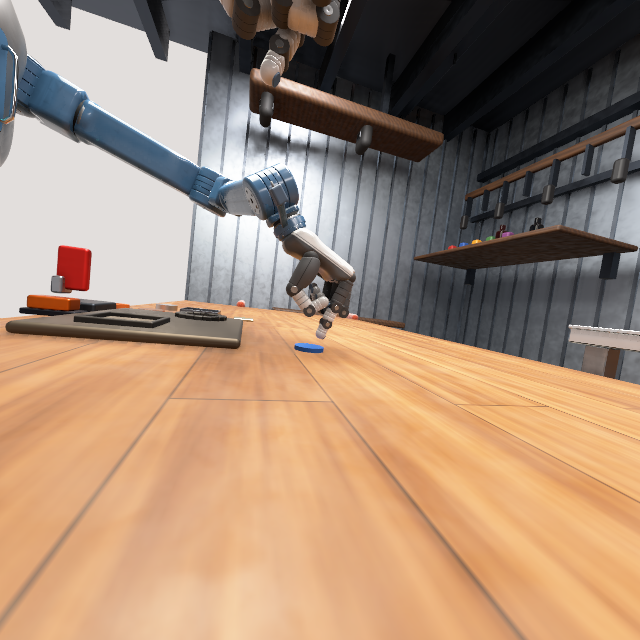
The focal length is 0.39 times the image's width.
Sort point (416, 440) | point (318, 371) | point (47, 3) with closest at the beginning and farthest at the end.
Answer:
point (416, 440)
point (318, 371)
point (47, 3)

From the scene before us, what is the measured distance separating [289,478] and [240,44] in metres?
3.280

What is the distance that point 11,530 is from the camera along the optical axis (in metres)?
0.093

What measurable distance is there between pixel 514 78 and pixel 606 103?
2.474ft

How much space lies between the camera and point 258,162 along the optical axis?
2667 mm

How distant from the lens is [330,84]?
8.429ft

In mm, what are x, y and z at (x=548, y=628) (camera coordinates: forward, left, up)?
(83, -70, -95)

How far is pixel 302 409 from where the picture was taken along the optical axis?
228 mm

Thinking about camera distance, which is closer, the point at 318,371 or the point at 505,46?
the point at 318,371

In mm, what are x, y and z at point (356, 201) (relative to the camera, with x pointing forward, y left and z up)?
(2936, -398, 1291)

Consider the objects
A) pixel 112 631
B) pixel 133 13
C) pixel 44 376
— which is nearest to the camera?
pixel 112 631

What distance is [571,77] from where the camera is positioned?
2485 millimetres

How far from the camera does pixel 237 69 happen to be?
8.347 feet

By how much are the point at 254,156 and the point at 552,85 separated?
9.677 feet

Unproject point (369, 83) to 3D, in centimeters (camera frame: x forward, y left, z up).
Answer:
(282.7, -51.9, 248.1)

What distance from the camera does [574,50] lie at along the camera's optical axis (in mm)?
2246

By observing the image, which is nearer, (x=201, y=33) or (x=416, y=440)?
(x=416, y=440)

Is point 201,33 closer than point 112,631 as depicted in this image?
No

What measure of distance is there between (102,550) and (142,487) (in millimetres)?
30

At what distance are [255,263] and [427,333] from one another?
7.283 feet

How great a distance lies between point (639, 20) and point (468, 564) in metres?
3.747

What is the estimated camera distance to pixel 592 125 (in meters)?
2.220

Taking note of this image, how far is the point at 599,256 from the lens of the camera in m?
2.154
